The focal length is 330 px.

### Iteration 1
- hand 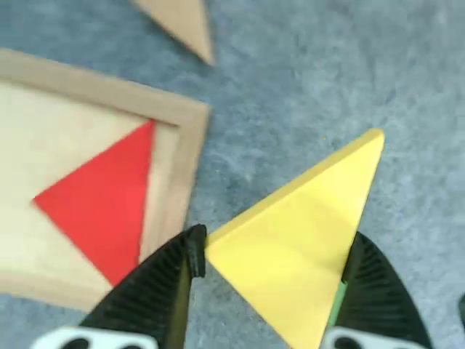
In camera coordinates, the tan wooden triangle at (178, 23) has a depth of 12.0 cm.
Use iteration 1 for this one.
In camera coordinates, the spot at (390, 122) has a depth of 13.9 cm.

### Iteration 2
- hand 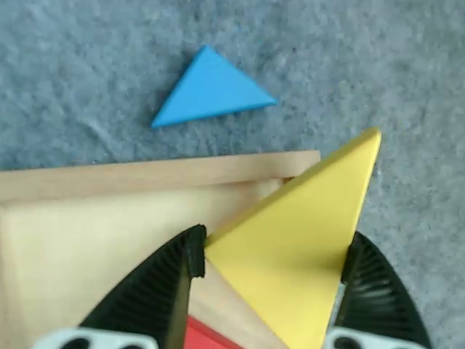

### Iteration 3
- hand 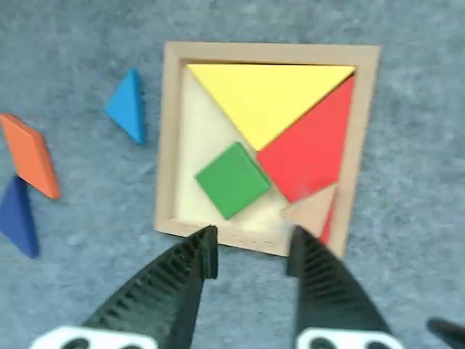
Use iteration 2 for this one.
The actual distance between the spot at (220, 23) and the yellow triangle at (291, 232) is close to 8.2 cm.

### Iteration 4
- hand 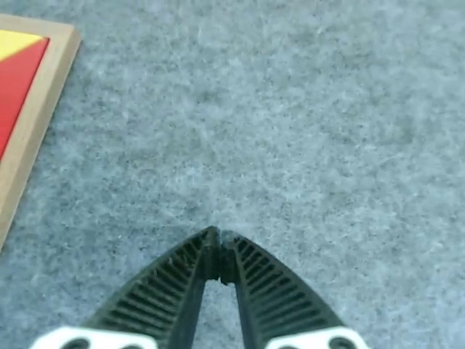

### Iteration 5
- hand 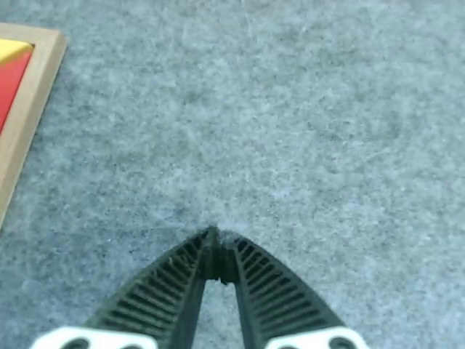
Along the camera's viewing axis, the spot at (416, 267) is 14.2 cm out.
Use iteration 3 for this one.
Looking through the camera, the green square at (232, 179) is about 19.7 cm away.
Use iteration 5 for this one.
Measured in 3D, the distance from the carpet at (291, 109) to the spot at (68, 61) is 12.0 cm.
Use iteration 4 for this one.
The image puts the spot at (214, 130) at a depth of 16.0 cm.
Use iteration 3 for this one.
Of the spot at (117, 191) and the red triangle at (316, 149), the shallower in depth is the red triangle at (316, 149).
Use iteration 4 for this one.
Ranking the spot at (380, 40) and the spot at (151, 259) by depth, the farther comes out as the spot at (380, 40).
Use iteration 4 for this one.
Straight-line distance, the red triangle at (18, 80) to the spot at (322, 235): 16.3 cm.
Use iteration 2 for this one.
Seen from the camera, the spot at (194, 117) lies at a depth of 11.6 cm.
